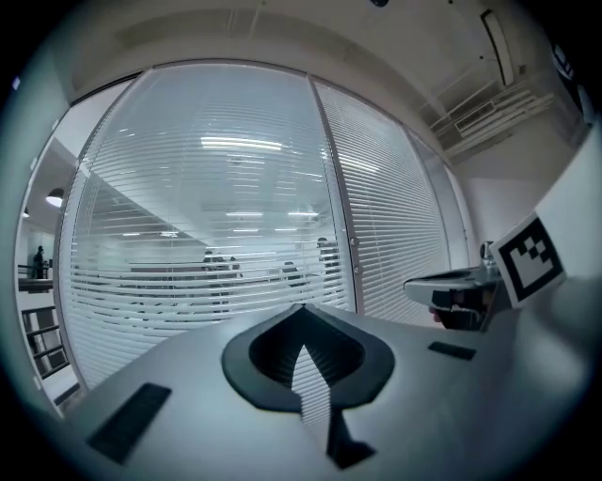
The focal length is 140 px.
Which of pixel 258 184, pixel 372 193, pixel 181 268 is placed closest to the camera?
pixel 181 268

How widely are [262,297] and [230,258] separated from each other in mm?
123

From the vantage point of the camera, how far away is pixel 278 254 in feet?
1.207

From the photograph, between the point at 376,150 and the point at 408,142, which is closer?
the point at 376,150

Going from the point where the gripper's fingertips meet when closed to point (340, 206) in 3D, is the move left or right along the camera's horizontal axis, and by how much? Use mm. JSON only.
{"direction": "right", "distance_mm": 122}

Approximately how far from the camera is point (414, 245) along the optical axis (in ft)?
2.016

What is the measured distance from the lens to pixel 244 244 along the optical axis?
0.340 meters

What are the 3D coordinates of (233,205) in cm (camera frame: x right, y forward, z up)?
(-17.8, 34.5, 9.0)

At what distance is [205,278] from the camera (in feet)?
0.957

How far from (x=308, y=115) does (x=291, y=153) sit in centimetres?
27.7

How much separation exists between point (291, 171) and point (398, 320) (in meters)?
0.724

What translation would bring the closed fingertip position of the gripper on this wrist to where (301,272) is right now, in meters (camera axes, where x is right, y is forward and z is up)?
(-0.009, 0.271, -0.038)

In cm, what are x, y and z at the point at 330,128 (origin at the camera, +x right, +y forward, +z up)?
(13.0, 53.6, 50.3)

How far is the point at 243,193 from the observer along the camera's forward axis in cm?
35.9

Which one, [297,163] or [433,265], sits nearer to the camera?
[297,163]

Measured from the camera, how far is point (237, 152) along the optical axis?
1.210 feet

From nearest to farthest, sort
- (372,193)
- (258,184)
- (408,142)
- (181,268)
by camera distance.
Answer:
(181,268)
(258,184)
(372,193)
(408,142)

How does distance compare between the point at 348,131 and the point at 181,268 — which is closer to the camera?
the point at 181,268

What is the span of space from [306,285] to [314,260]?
73 mm

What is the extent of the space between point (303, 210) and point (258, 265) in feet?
0.664

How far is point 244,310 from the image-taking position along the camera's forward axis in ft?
1.016

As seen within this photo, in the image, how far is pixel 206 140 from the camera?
1.107ft

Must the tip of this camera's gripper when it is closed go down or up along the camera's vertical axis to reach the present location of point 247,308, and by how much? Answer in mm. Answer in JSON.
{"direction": "down", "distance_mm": 115}

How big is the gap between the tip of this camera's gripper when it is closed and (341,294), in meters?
0.341

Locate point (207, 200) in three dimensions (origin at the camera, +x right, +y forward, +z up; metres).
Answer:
(-0.243, 0.320, 0.101)

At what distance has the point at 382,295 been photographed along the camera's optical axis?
46.8 centimetres

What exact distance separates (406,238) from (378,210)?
22.7cm
